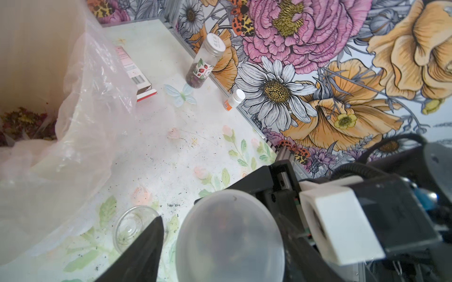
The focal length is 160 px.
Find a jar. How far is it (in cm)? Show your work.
Location: (212, 48)
Edges: (196, 56), (214, 66)
Size in pixels = sqrt((214 - 196)^2 + (66 - 56)^2) = 21 px
True size: about 6.4 cm
Depth = focal length * true size / size in pixels = 160 * 6.4 / 21 = 48.8 cm
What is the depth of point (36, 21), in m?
0.181
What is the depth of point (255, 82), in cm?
65.0
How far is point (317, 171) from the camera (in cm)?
72.2
